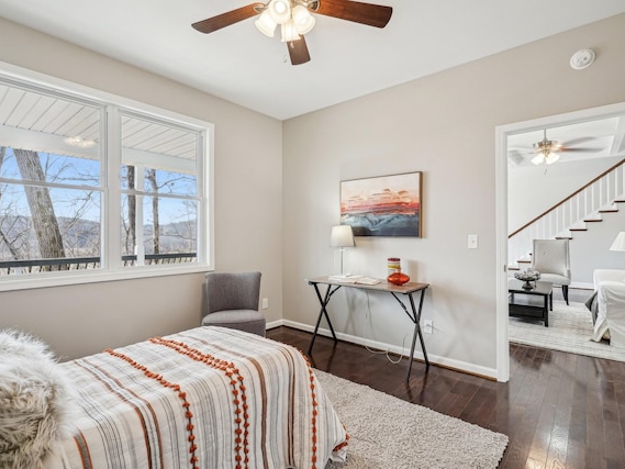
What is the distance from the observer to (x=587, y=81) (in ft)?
7.65

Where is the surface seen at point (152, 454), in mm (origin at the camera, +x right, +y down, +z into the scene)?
(-555, 763, 1157)

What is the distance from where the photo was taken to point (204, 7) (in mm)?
2239

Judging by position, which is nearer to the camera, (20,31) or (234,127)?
(20,31)

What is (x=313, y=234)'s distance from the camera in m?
4.08

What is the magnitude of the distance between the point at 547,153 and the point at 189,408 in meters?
5.74

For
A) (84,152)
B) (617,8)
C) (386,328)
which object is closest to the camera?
(617,8)

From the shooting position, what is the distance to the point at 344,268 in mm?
3774

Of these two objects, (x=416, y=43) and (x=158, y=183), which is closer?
(x=416, y=43)

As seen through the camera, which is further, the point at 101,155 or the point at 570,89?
the point at 101,155

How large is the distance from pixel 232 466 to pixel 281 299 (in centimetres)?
303

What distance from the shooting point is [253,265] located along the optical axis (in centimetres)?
405

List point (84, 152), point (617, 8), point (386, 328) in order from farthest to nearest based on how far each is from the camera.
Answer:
point (386, 328)
point (84, 152)
point (617, 8)

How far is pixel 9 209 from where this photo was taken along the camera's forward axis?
2534 mm

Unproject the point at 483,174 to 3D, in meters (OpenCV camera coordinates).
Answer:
(1.48, -0.52, 2.78)

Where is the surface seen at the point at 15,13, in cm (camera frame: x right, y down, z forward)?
(-206, -153, 234)

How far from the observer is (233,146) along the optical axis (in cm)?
385

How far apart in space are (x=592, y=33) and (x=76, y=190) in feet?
13.6

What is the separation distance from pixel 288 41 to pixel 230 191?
2070 millimetres

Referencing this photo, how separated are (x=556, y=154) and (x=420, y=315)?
4.32 meters

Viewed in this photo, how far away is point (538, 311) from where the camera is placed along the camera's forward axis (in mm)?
4076

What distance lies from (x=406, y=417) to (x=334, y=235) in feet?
6.00

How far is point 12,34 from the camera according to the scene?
2.43 m
